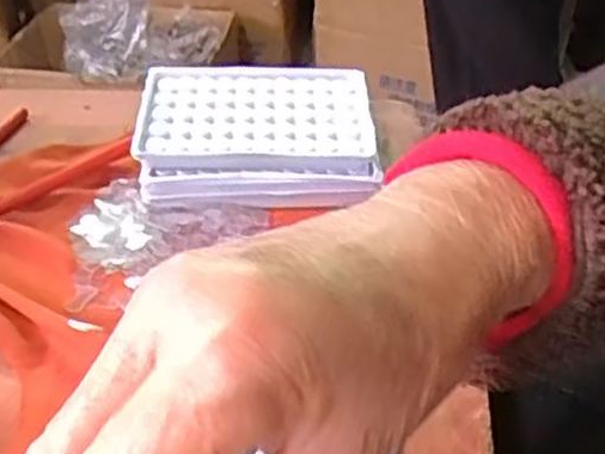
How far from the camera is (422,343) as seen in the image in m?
0.193

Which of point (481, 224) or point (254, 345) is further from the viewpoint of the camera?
point (481, 224)

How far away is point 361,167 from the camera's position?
446mm

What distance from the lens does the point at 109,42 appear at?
1.472m

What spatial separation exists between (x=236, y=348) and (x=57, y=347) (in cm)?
22.8

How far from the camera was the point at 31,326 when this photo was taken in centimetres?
37.9

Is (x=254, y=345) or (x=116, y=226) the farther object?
(x=116, y=226)

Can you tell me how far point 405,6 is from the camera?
134.1 centimetres

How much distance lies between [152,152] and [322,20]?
3.616ft

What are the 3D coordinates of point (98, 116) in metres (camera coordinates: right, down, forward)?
(-0.139, -0.075, 0.564)

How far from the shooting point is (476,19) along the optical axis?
1.257m

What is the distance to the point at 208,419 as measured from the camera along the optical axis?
0.161 meters

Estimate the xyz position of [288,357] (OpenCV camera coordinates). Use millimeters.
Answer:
(-3, 26, 167)

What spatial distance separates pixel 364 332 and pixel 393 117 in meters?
0.372

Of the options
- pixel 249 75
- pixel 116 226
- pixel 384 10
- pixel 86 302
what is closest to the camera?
pixel 86 302

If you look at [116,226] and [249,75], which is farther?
[249,75]

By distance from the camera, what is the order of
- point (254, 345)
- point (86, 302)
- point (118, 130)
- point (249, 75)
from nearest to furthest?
point (254, 345), point (86, 302), point (249, 75), point (118, 130)

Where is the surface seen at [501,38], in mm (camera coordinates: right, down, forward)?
(300, -284, 1279)

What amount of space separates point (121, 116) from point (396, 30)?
2.960 feet

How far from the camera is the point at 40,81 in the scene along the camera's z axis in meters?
1.488

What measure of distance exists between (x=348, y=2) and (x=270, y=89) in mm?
990

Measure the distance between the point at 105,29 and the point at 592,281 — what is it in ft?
4.421

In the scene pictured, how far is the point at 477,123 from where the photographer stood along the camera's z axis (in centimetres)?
25.4
